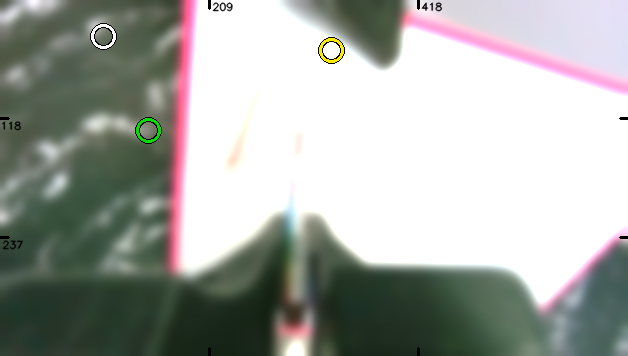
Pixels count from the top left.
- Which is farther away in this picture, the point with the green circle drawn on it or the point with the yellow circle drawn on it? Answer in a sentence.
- The point with the green circle drawn on it, by depth.
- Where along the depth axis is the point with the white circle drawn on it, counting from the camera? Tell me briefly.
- 14.5 inches or so.
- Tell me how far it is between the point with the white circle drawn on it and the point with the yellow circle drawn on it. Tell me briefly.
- Approximately 13.0 inches.
